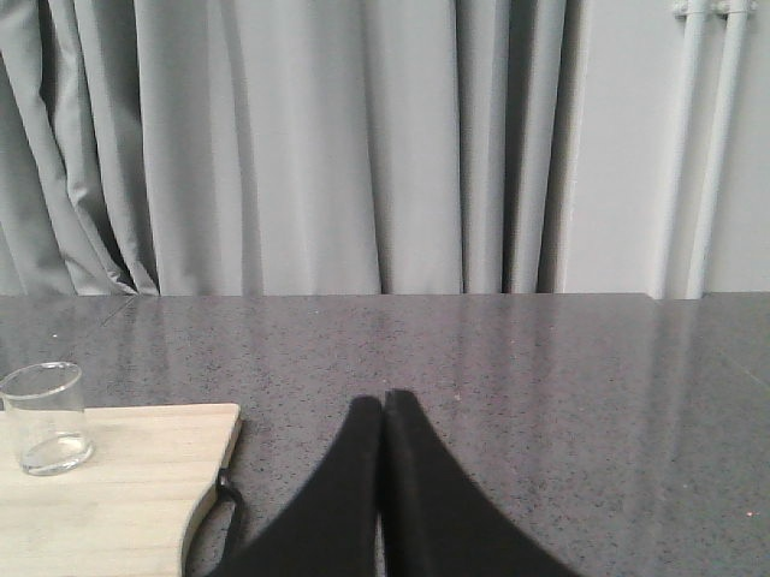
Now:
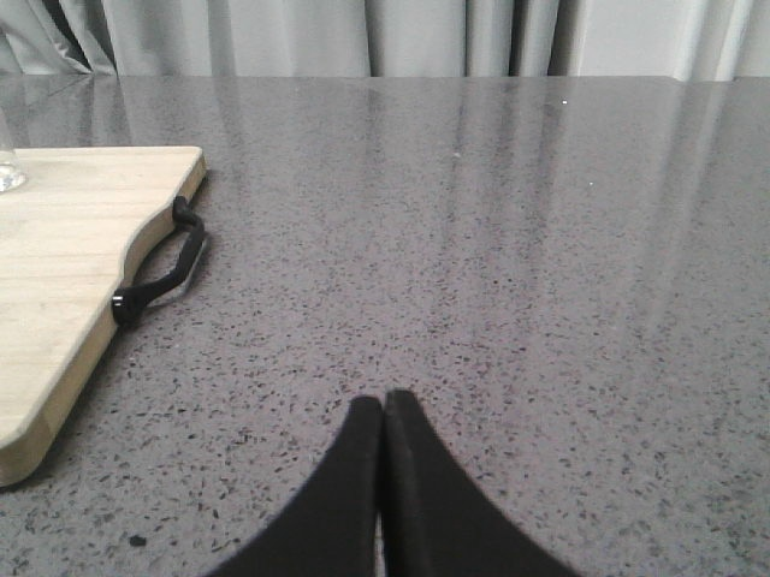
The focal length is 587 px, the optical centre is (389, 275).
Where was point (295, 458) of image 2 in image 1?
out of view
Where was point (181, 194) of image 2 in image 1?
[223, 464]
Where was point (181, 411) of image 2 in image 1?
out of view
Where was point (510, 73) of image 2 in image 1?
[504, 289]
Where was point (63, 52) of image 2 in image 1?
[114, 278]
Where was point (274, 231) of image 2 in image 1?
hidden
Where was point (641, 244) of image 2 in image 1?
[618, 516]
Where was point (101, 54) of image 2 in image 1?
[147, 279]
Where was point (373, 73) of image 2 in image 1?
[383, 290]
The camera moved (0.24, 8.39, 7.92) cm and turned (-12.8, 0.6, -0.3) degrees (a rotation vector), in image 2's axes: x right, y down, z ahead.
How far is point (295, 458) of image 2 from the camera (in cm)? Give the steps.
Same point in image 1: out of view, so can't triangulate
Depth by eye ≈ 19.3 cm
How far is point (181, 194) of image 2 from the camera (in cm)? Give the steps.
Same point in image 1: (223, 464)
Lens distortion: small
Corrected for the turn = (223, 464) rotated by (12.8, -0.6, 0.3) degrees = (223, 326)
Parallax in y = 326 - 194 = 132 px
Pixels from centre = 326 - 275 = 51 px
Depth = (focal length · move down - pixels from centre · move ahead) / parallax = (587 · 8.39 - 51 · 7.92) / 132 = (4924.93 - 403.92) / 132 = 4521.01 / 132 = 34.3 cm
